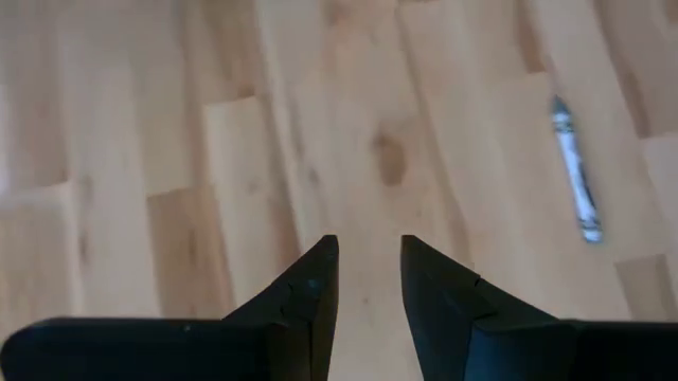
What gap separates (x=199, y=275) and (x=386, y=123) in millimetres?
144

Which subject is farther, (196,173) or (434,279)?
(196,173)

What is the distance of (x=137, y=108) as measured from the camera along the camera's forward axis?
213 mm

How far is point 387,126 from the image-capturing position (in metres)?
0.21

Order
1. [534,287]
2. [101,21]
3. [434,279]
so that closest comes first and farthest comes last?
[434,279] < [534,287] < [101,21]

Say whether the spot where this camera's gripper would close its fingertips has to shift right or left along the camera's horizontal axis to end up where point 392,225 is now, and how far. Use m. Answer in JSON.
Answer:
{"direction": "right", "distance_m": 0.020}

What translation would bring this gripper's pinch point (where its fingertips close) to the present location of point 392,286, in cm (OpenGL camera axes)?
(2.0, -3.5, -9.0)

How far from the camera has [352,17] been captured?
220mm

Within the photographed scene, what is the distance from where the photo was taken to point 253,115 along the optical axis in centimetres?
21.3

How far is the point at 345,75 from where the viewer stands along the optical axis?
0.708ft

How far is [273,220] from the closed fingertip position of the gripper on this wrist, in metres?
0.11

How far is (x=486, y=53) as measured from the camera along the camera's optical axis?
218 millimetres

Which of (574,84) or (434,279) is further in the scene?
(574,84)

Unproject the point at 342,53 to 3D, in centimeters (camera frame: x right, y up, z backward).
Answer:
(0.1, 8.9, -21.7)

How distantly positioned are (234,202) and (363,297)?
3.74 inches

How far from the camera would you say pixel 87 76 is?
0.22m

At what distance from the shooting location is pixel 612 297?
199 mm

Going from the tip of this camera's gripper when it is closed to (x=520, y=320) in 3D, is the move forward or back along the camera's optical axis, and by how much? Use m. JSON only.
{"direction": "back", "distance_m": 0.052}

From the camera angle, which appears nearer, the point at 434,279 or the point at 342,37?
the point at 434,279

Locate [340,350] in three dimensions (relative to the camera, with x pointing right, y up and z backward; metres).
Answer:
(0.000, -0.090, -0.195)

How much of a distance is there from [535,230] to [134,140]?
0.25m

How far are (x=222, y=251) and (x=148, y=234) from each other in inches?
1.81

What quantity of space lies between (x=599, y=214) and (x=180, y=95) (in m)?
0.27

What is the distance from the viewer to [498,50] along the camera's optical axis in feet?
0.71

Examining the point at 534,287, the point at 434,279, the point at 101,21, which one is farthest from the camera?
the point at 101,21

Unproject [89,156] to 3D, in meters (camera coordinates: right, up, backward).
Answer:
(-0.155, 0.023, -0.209)

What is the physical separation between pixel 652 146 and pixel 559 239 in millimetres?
84
